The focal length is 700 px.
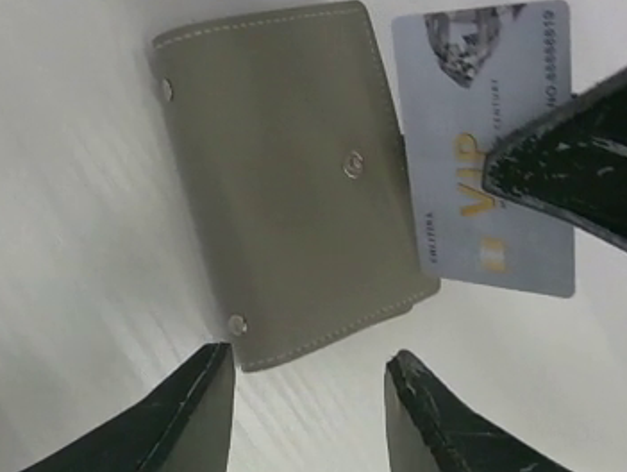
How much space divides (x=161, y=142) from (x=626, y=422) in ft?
0.817

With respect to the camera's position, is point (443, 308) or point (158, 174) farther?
point (443, 308)

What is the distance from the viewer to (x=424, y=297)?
243 mm

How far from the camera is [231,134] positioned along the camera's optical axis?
8.26 inches

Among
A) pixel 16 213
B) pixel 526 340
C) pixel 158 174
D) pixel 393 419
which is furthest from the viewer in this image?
pixel 526 340

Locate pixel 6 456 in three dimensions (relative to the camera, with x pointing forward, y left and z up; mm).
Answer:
(185, 84, -60)

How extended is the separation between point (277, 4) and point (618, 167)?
0.411 ft

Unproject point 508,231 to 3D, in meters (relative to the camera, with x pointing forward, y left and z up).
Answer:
(0.212, -0.059, 0.001)

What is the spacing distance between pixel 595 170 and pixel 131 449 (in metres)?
0.141

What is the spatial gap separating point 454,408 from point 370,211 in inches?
5.13

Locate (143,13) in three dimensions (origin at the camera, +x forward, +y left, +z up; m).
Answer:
(0.216, 0.052, 0.068)

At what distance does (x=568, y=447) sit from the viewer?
301 millimetres

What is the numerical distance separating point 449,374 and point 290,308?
0.086 metres

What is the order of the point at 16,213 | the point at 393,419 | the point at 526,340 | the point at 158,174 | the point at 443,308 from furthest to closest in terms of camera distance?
1. the point at 526,340
2. the point at 443,308
3. the point at 158,174
4. the point at 16,213
5. the point at 393,419

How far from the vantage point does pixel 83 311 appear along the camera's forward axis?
199 mm

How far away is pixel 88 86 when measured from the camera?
0.205 metres

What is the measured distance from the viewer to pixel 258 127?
213 mm

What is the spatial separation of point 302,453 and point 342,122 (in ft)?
0.363

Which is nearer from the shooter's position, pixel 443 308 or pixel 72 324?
pixel 72 324

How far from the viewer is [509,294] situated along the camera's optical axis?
0.289 metres

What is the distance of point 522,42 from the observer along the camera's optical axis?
0.623 feet

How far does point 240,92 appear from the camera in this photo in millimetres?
211
